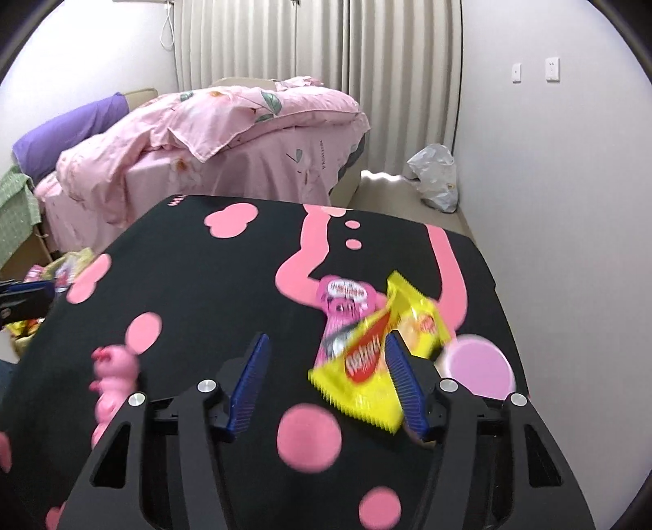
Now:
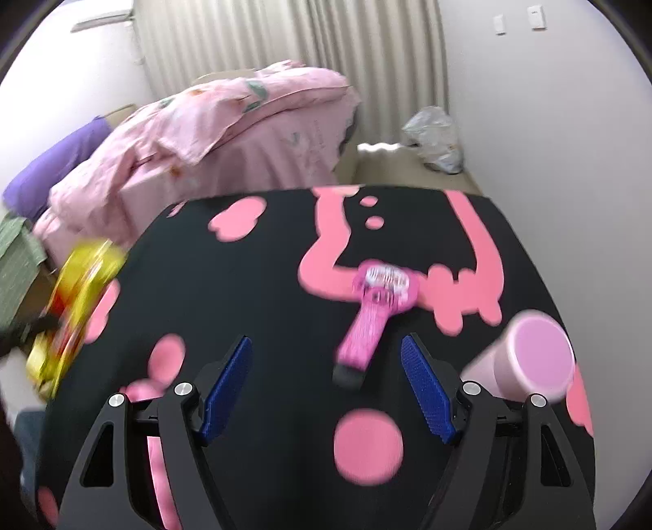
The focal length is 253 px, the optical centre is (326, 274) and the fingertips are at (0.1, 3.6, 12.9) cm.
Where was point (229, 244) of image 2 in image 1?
[218, 242]
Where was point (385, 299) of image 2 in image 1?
[348, 310]
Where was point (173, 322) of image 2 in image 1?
[154, 302]
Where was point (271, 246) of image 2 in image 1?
[256, 250]
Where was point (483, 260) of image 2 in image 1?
[448, 292]
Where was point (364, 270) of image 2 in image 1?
[326, 283]
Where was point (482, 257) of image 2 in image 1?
[448, 289]
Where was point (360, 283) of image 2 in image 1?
[324, 294]
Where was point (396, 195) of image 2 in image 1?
[379, 223]
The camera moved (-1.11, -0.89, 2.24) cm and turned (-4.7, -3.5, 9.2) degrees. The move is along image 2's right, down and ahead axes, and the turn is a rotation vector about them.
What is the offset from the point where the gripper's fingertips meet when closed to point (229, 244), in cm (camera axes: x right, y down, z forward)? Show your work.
Match in image 1: (218, 242)
Lens distortion: small
Corrected for the turn = (218, 242) rotated by (4.7, 3.5, -9.2) degrees = (229, 238)
Parallax in y = 238 - 244 = -6 px, too small to triangulate
Estimated depth: about 26.6 cm
Right of the camera: about -10.9 cm
Down from the camera: about -3.3 cm
Offset = (right, down, depth) - fingertips = (-10.9, -3.3, 26.6) - (0.1, 3.6, 12.9) = (-11.0, -6.9, 13.7) cm
If I closed now, would that point be between the fingertips? no
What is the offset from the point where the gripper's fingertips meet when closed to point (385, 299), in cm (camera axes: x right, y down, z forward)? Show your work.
Match in image 1: (348, 310)
Lens distortion: too large to triangulate
Estimated depth: about 17.9 cm
Right of the camera = (x - centre x) * depth / focal length = (385 - 326) * 17.9 / 253 = 4.2 cm
Down from the camera = (y - centre y) * depth / focal length = (299 - 274) * 17.9 / 253 = 1.8 cm
Offset = (right, down, depth) - fingertips = (4.2, 1.8, 17.9) - (0.1, 3.6, 12.9) = (4.1, -1.8, 5.0) cm
If I closed now, would that point be between the fingertips? no
